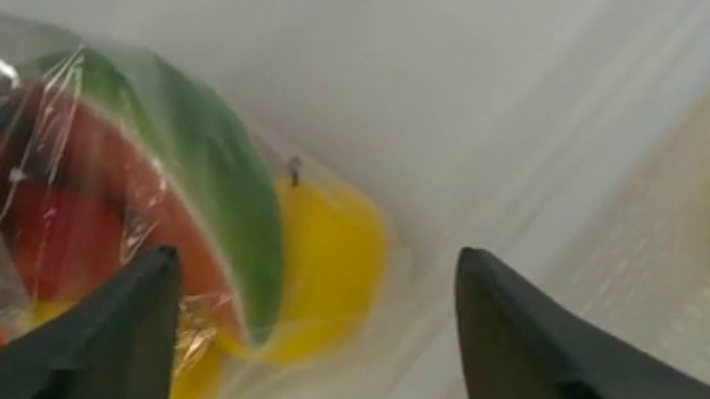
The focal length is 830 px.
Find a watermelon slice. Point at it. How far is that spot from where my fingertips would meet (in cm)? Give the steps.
Where the fingertips would meet: at (315, 266), depth: about 14.9 cm
Watermelon slice: at (132, 129), depth: about 26.1 cm
Forward = object depth - fingertip depth = 26.1 - 14.9 = 11.2 cm
Right of the fingertips: about -5.9 cm
Down from the fingertips: about -2.9 cm
Total distance = sqrt(forward^2 + right^2 + down^2) = sqrt(11.2^2 + (-5.9)^2 + (-2.9)^2) = 13.0 cm
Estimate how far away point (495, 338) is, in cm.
11.9
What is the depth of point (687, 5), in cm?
38.7
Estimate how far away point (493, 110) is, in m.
0.387
